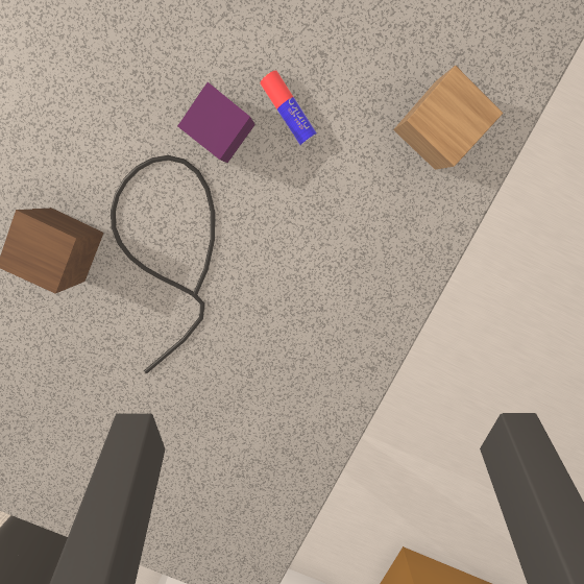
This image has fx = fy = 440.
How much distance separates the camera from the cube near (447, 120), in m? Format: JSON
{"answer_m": 0.27}
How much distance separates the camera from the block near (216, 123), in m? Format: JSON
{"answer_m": 0.28}
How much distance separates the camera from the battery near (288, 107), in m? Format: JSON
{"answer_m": 0.30}
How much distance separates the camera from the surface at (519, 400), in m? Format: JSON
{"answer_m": 1.32}
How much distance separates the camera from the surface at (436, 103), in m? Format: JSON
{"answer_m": 0.27}
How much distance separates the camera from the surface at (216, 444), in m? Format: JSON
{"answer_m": 0.37}
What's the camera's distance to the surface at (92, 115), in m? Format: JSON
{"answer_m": 0.31}
